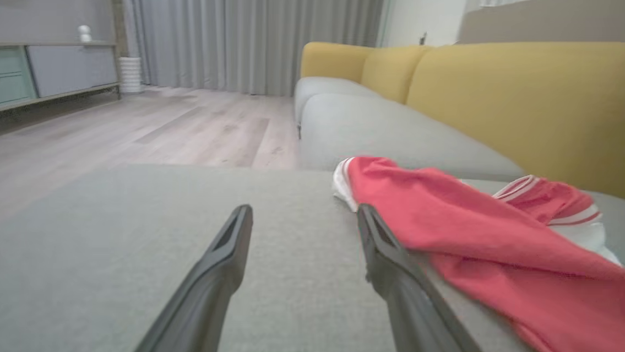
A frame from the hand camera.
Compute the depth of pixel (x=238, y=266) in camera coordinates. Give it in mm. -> Looks like 80 mm.
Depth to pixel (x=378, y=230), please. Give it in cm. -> Maybe 9.4 cm.
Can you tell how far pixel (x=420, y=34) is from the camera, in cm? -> It's 227.8 cm away.
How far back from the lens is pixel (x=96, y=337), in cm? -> It's about 16.6 cm away.
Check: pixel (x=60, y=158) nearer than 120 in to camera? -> Yes.
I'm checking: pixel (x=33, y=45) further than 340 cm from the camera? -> No.
